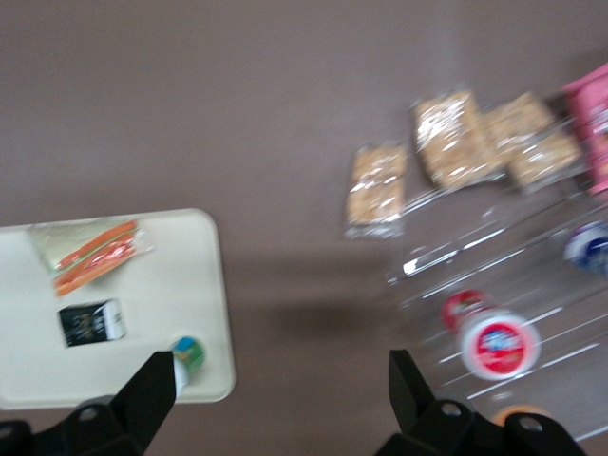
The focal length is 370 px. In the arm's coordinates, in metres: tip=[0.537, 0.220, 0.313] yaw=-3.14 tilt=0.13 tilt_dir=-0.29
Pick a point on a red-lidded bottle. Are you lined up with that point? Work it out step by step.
Red-lidded bottle: pixel (499, 343)
Spot straight below the gripper: (332, 246)
Error right in the image ~ 0.144 m
Error up in the image ~ -0.055 m
Image right, in the arm's axes = (cos(yaw), sin(yaw)) = (cos(-3.14), sin(-3.14)) = (-1.000, -0.002)
Image up, in the arm's axes = (-sin(yaw), cos(yaw)) = (0.002, -1.000)
Move = error right * image right + error up * image up = 0.144 * (-1.000, -0.002) + (-0.055) * (0.002, -1.000) = (-0.144, 0.055) m
Target = tip + move = (0.537, 0.220) + (-0.144, 0.055) = (0.393, 0.275) m
Distance to move = sqrt((-0.144)**2 + 0.055**2) = 0.154 m
Lined up (within 0.02 m)? 0.154 >= 0.02, so no
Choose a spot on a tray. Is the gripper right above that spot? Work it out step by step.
Tray: pixel (143, 284)
Spot straight below the gripper: (332, 246)
Error right in the image ~ -0.261 m
Error up in the image ~ -0.052 m
Image right, in the arm's axes = (cos(yaw), sin(yaw)) = (cos(-3.14), sin(-3.14)) = (-1.000, -0.002)
Image up, in the arm's axes = (-sin(yaw), cos(yaw)) = (0.002, -1.000)
Move = error right * image right + error up * image up = -0.261 * (-1.000, -0.002) + (-0.052) * (0.002, -1.000) = (0.261, 0.053) m
Target = tip + move = (0.537, 0.220) + (0.261, 0.053) = (0.798, 0.273) m
Distance to move = sqrt(0.261**2 + 0.053**2) = 0.266 m
Lined up (within 0.02 m)? 0.266 >= 0.02, so no
